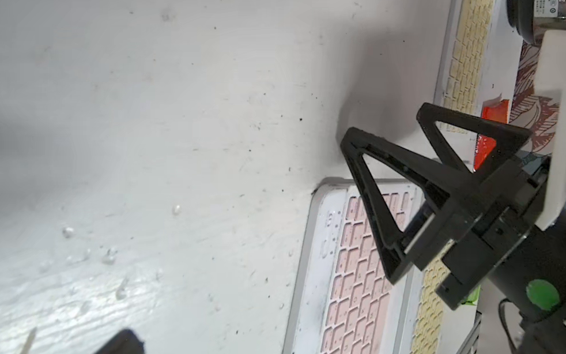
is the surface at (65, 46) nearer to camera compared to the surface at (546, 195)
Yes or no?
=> yes
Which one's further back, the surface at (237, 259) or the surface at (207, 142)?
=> the surface at (237, 259)
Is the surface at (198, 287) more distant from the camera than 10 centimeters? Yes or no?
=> yes
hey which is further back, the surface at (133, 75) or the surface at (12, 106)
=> the surface at (133, 75)
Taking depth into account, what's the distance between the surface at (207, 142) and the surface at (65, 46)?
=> around 6.0 centimeters
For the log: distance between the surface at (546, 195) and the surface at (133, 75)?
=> around 18.2 centimeters
